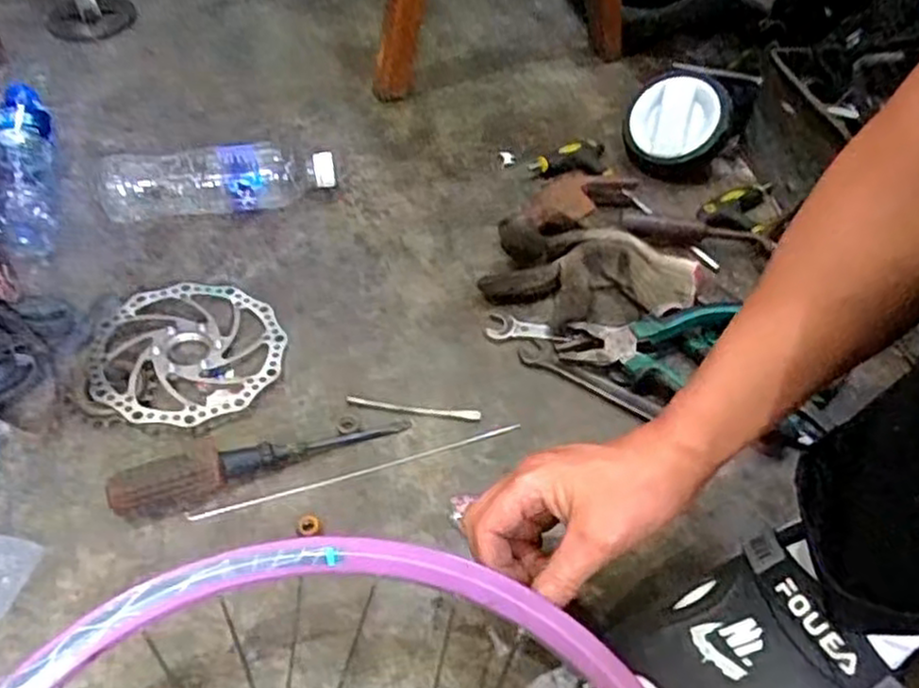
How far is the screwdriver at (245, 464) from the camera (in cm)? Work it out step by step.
Opposite edges: (121, 515), (406, 422)
True span parallel to the image plane ≈ 21.7 cm
Span in pixels = √((406 - 121)² + (515 - 422)²) = 300 px
Focal length ≈ 740 px
Depth = focal length × true span / span in pixels = 740 × 21.7 / 300 = 53.5 cm
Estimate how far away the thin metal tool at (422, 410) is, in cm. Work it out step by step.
Opposite edges: (346, 401), (482, 416)
True span parallel to the image plane ≈ 10.8 cm
Span in pixels = √((482 - 346)² + (416 - 401)²) = 137 px
Depth = focal length × true span / span in pixels = 740 × 10.8 / 137 = 58.3 cm
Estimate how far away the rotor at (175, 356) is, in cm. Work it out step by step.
Opposite edges: (90, 353), (285, 352)
True span parallel to the image plane ≈ 16.0 cm
Span in pixels = √((285 - 90)² + (353 - 352)²) = 195 px
Depth = focal length × true span / span in pixels = 740 × 16.0 / 195 = 60.7 cm
